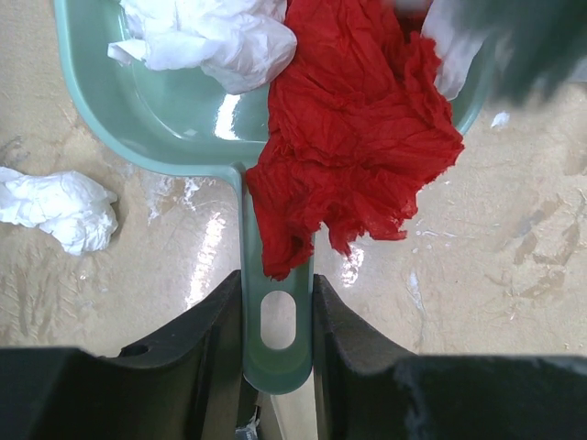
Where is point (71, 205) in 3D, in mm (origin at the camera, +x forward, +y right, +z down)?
(161, -104, -8)

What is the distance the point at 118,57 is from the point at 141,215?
10.2 centimetres

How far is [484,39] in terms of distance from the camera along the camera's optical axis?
0.102 meters

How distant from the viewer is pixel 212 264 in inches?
7.70

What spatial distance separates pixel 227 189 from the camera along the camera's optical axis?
0.188 metres

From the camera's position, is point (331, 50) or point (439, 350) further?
point (439, 350)

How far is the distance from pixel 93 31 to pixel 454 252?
192mm

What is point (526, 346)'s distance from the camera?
0.690ft

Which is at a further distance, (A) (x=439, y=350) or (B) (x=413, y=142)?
(A) (x=439, y=350)

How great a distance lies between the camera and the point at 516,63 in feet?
0.591

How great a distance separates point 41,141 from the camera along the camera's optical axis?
181mm

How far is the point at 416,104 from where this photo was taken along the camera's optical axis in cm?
9.3

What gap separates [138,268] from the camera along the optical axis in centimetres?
19.5

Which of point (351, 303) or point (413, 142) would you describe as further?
point (351, 303)

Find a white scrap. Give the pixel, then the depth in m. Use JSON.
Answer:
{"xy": [210, 37], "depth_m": 0.094}

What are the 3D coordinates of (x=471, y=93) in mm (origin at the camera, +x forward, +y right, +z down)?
(115, 56, -42)

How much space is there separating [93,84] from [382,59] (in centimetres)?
9.4

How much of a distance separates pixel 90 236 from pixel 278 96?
12.9 centimetres

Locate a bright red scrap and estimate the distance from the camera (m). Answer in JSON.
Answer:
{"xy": [358, 137], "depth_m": 0.099}
